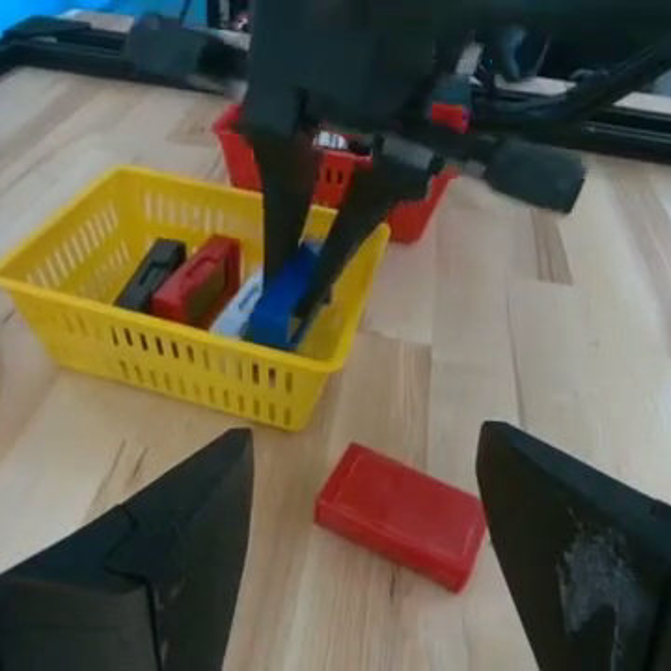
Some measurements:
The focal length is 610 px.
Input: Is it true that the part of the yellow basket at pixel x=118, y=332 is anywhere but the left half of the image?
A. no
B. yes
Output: A.
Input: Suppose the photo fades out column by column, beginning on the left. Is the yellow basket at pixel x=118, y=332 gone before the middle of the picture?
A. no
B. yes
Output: B.
